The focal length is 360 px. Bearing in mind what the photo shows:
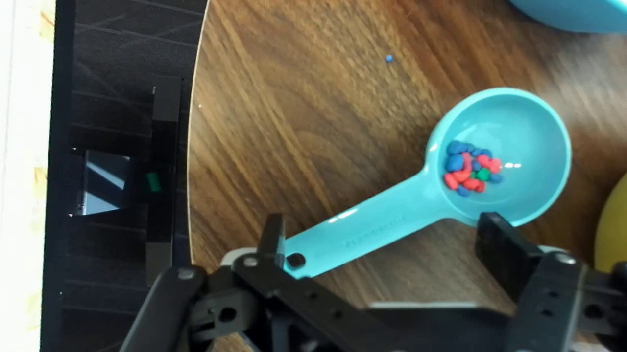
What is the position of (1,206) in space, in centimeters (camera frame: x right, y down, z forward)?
(-33.4, 2.9, 38.2)

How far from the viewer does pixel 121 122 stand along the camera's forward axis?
1.093 m

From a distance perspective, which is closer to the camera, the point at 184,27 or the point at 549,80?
the point at 549,80

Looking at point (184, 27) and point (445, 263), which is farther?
point (184, 27)

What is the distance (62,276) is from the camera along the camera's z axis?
1.560ft

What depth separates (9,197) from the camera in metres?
0.387

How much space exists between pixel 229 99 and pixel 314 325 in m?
0.127

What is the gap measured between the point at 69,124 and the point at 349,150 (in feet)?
1.489

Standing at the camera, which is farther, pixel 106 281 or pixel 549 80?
pixel 106 281

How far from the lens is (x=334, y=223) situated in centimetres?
17.0

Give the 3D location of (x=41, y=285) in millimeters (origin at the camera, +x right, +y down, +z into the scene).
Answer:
(-324, 126, 425)

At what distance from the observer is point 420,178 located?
16.7 centimetres

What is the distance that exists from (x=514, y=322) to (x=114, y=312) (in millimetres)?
1270

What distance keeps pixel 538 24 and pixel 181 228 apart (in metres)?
1.053

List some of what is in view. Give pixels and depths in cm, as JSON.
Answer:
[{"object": "blue measuring cup", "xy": [528, 137], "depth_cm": 17.6}]

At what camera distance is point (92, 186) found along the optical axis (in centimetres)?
56.2

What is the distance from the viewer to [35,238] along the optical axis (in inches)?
16.27

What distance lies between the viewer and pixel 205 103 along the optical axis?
0.175 meters
